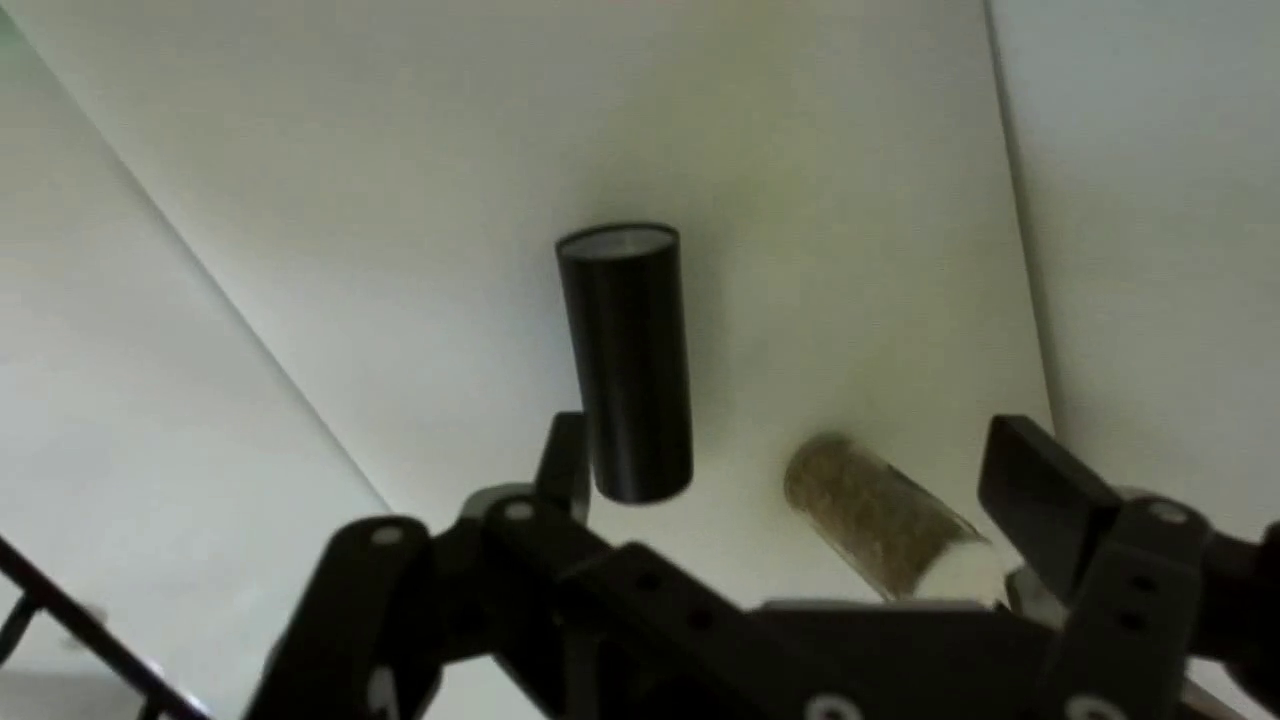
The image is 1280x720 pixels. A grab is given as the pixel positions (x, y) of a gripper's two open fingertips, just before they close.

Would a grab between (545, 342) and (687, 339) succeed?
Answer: Yes

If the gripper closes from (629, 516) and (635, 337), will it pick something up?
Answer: No

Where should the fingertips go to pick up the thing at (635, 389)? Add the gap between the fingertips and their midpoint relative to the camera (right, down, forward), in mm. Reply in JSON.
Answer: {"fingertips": [[540, 375], [694, 348]], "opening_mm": 62, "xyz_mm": [-9, -1, 278]}

